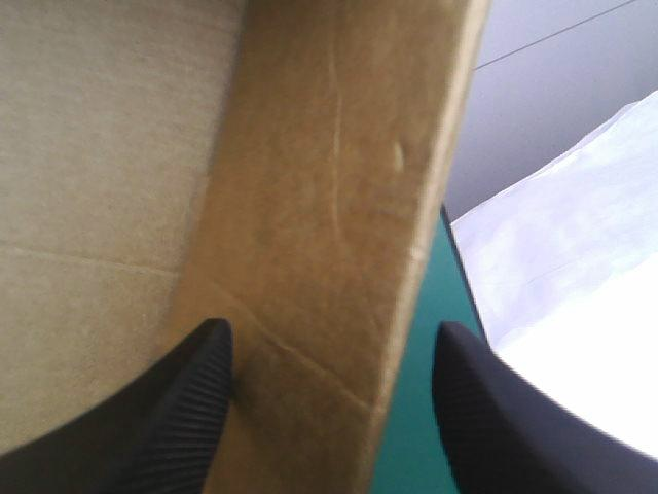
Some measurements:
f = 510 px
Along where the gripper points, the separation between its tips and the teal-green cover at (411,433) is 68 millimeters.
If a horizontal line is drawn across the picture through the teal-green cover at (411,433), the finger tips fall above it.
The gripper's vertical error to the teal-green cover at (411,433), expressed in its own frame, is 87 millimeters down.
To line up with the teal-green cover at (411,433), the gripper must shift right.
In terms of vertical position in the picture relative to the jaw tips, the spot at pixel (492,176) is further up.
